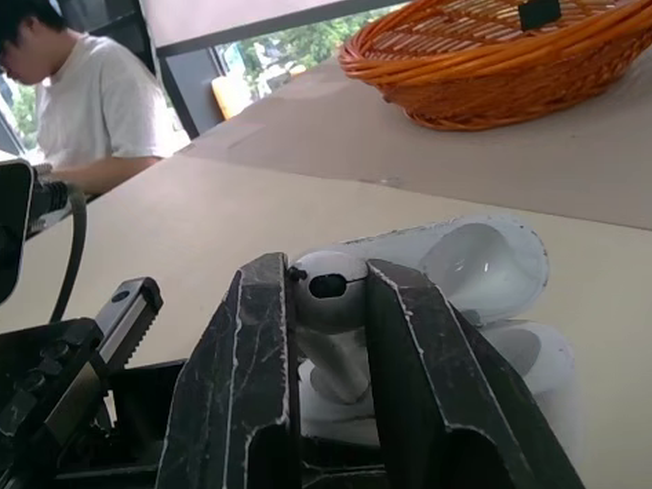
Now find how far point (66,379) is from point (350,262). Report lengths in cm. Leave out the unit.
6.9
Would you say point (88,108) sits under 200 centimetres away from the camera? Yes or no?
Yes.
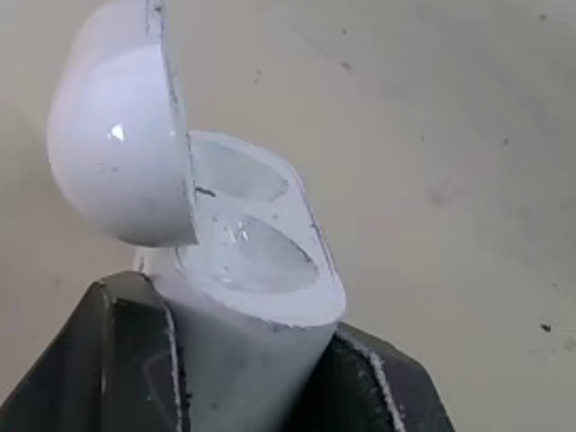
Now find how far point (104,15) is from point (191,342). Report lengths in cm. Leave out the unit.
3.9
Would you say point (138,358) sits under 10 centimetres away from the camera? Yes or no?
Yes.
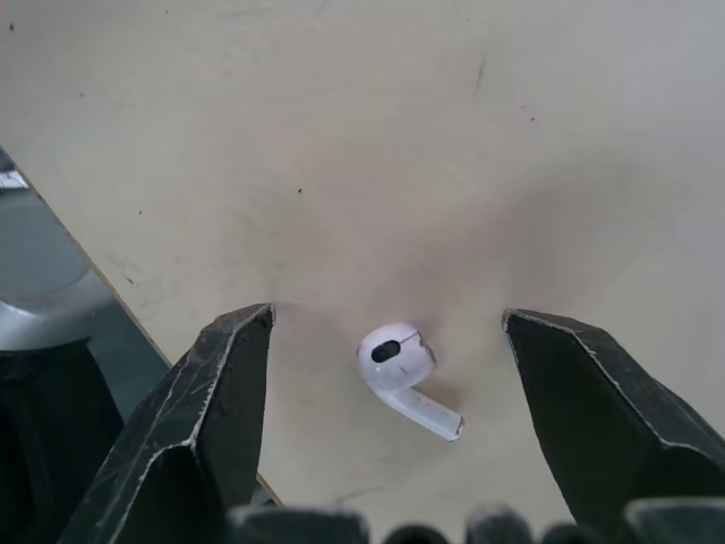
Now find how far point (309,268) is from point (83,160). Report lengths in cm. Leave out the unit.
6.2
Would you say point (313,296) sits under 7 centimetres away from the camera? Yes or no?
No.
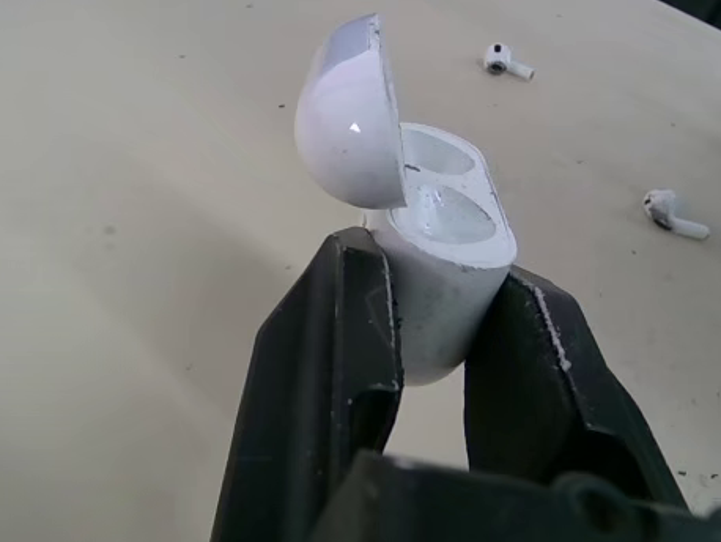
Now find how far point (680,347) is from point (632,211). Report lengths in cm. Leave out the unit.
7.6
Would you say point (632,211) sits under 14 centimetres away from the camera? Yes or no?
No.
